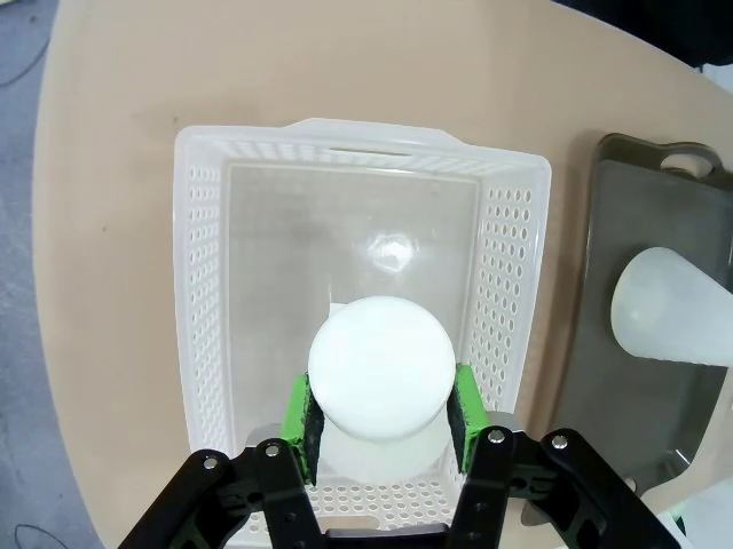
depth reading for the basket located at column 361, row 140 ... 20.8 cm.
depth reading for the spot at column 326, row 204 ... 28.5 cm.
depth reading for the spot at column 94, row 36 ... 23.1 cm.
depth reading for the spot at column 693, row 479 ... 44.7 cm.
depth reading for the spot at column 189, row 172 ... 20.6 cm.
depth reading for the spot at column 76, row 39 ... 22.8 cm.
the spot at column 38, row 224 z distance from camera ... 25.5 cm.
